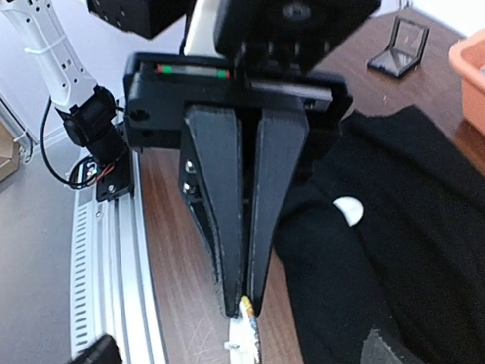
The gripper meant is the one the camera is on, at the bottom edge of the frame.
1. The brooch @ (244, 363) — how much sideways and how much up or down to line up?
0.0 inches to the right and 0.5 inches down to line up with the brooch @ (244, 363).
2. From the camera, how far is the brooch @ (244, 363)?
Somewhere near 4.1 inches.
